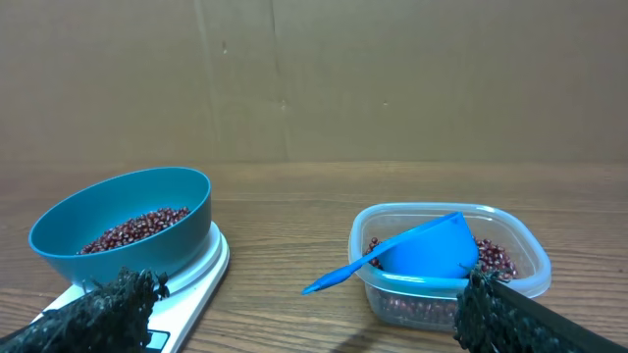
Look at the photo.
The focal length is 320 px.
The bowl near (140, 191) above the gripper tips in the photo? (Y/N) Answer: Y.
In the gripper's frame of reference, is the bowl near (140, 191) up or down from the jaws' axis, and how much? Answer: In the gripper frame, the vertical correction needed to align with the bowl near (140, 191) is 11.4cm down.
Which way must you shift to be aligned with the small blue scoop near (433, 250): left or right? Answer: From what I can see, right.
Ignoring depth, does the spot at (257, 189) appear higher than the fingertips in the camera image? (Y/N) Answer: Y.
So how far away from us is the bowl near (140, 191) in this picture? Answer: Its depth is about 40.0cm.
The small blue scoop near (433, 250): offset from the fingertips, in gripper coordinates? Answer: Shift 9.5cm to the right, 8.7cm down and 13.2cm forward.
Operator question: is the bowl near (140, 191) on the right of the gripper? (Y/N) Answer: N
